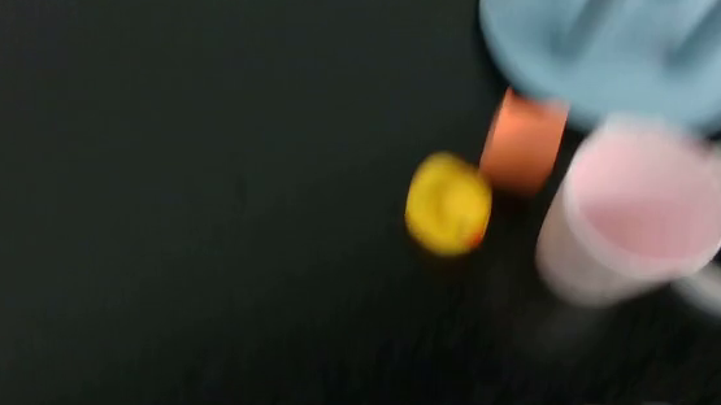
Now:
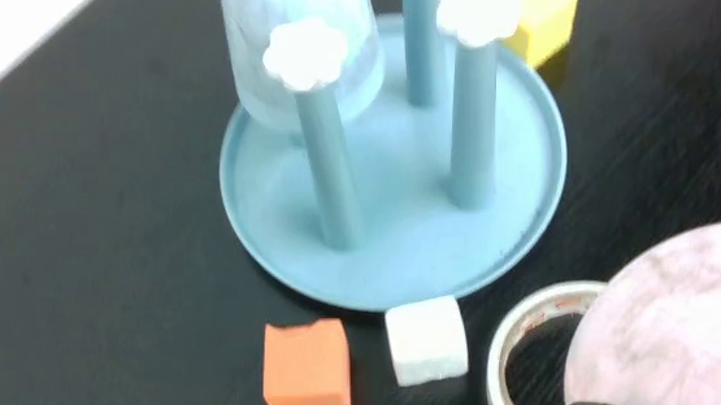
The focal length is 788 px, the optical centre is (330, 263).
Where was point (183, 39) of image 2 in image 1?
out of view
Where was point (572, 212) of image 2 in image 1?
out of view
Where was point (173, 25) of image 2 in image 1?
out of view
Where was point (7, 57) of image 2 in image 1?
out of view
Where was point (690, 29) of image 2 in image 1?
out of view
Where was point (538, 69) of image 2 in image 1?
out of view
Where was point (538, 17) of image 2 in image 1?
out of view
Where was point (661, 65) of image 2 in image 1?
out of view
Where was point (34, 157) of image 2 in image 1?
out of view
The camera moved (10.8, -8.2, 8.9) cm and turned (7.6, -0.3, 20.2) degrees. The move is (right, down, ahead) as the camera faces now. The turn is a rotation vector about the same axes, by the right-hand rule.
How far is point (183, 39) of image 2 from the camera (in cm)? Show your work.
Match in image 1: out of view, so can't triangulate
Depth by eye ≈ 57.1 cm
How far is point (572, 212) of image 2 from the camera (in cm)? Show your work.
Match in image 1: out of view, so can't triangulate
Depth by eye ≈ 46.5 cm
